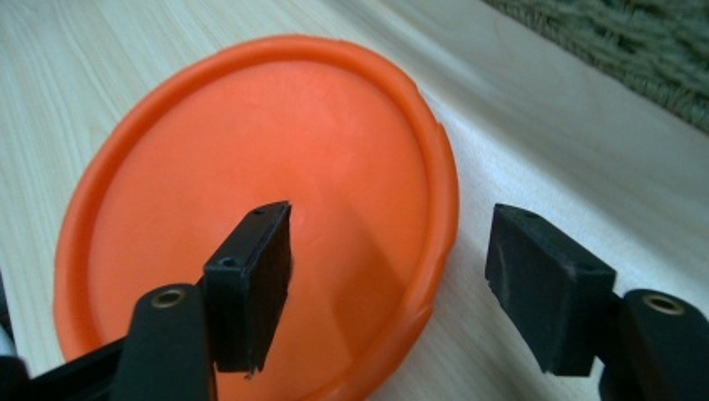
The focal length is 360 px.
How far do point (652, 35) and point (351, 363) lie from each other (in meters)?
0.13

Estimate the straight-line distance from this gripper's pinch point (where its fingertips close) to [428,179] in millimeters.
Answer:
20

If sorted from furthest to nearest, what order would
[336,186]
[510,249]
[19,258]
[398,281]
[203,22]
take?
[203,22]
[19,258]
[336,186]
[398,281]
[510,249]

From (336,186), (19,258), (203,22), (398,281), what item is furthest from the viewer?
(203,22)

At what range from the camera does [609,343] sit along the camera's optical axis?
0.207 feet

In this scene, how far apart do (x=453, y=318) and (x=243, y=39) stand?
0.17 m

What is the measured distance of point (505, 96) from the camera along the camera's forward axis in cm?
13.7

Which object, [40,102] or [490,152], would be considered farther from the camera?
[40,102]

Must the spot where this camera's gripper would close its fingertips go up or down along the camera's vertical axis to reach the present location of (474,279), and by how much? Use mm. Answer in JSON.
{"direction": "down", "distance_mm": 19}

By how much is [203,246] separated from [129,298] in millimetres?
31

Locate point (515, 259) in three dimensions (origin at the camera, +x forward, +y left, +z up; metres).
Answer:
(0.081, -0.036, -0.013)

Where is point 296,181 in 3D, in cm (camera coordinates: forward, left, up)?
(14.1, 2.2, 0.7)

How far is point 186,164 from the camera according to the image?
15.3 cm

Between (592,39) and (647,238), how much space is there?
6.8 cm

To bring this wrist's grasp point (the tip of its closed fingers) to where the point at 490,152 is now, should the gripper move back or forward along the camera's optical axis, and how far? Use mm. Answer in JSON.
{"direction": "forward", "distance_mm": 19}

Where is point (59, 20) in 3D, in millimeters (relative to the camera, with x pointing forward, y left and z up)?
(247, 202, 123)

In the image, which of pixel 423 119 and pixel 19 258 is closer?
pixel 423 119

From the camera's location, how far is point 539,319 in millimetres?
72

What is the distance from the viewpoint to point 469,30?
0.15 m

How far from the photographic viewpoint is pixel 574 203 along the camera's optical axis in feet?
0.39

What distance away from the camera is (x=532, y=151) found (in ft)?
0.42

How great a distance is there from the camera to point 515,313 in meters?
0.08

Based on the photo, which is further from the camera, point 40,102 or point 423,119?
point 40,102

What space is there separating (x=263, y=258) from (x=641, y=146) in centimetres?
12.4

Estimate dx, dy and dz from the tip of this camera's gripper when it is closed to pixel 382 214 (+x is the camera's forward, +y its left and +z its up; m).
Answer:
(0.011, -0.001, 0.002)

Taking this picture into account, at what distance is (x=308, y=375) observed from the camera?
113mm
